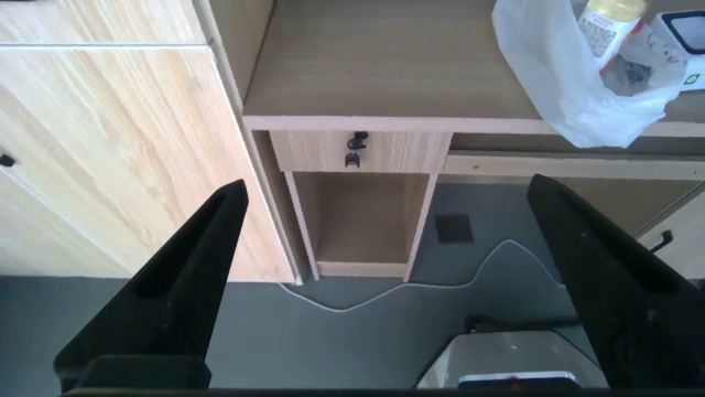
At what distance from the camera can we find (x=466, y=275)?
1.167 meters

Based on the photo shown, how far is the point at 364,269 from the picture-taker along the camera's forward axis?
109.2 centimetres

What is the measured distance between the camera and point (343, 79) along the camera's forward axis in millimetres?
595

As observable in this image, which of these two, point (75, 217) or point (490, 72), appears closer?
point (490, 72)

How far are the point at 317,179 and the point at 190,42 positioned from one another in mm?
669

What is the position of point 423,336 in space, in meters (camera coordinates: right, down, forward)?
(0.217, 0.381, 1.063)

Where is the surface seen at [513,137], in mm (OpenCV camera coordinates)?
(284, -120, 625)

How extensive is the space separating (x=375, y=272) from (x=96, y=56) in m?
0.863

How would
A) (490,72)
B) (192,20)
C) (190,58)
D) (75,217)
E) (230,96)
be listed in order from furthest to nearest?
1. (75,217)
2. (490,72)
3. (230,96)
4. (190,58)
5. (192,20)

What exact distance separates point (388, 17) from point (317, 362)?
2.916ft

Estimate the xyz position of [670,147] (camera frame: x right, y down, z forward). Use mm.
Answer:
(568, -106, 635)

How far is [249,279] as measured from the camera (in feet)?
3.452

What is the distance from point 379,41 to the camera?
658mm

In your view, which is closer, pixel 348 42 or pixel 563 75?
pixel 563 75

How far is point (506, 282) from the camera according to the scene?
1.150m

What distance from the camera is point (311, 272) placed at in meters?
1.175

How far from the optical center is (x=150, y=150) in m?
0.616

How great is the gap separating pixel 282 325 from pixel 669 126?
3.278 ft

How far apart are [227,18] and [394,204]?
0.797 metres

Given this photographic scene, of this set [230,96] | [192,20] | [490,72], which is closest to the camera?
[192,20]

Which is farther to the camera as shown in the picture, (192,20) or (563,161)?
(563,161)

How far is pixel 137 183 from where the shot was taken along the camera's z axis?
0.692 meters

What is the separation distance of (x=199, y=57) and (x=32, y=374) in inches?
43.95
